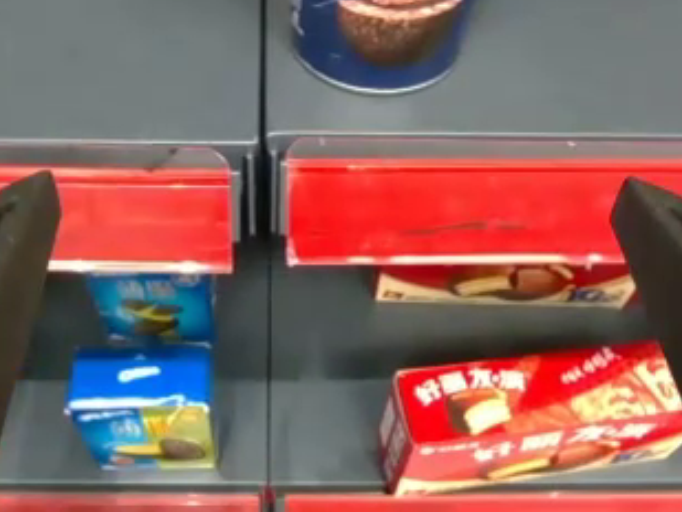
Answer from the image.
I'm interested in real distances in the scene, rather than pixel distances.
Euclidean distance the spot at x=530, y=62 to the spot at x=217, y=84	12 cm
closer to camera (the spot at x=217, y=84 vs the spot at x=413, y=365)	The spot at x=217, y=84
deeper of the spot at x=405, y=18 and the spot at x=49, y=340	The spot at x=49, y=340
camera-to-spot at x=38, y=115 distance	25 cm
